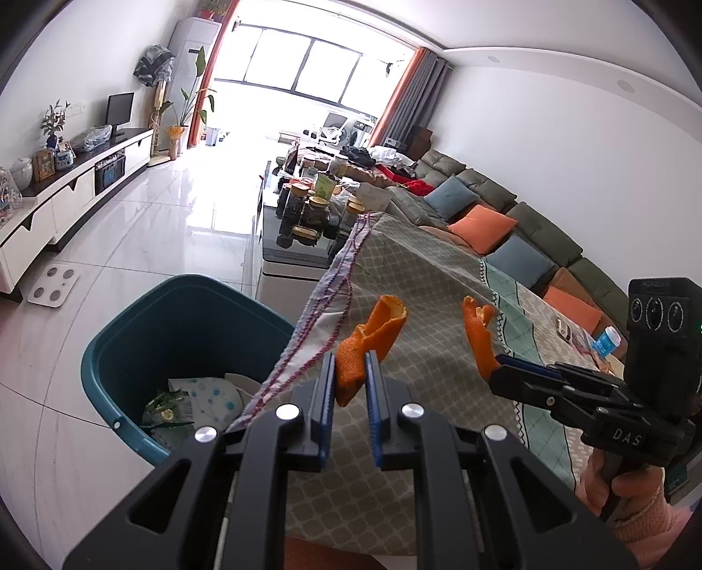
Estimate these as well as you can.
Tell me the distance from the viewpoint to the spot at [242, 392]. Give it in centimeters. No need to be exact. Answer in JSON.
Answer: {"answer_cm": 31}
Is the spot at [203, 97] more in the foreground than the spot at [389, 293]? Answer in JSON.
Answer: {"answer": false}
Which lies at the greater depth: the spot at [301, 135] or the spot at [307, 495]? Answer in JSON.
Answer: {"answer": "spot at [301, 135]"}
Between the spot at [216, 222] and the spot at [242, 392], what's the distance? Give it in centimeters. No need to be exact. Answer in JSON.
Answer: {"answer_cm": 164}
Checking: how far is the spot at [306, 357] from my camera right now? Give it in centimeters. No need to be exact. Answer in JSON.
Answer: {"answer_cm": 19}
